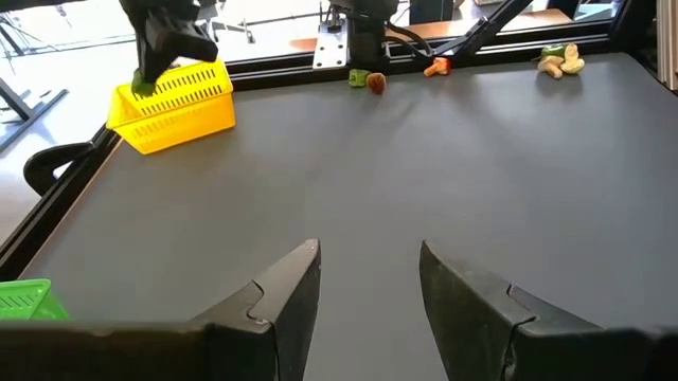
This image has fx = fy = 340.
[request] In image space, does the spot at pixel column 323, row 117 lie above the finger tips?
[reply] yes
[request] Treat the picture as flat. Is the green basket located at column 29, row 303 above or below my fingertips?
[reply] below
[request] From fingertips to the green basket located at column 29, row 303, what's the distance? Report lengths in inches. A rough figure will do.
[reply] 12 inches
